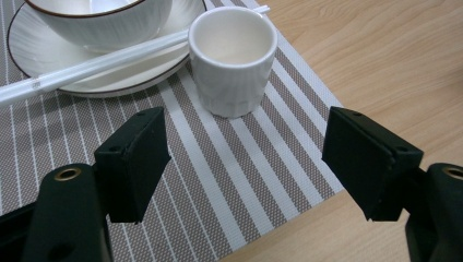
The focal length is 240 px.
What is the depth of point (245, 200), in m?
0.182
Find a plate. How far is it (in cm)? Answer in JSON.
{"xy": [44, 54], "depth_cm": 22.7}
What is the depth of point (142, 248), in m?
0.165
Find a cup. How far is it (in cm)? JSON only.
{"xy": [232, 34], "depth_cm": 19.7}
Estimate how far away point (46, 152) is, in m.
0.194
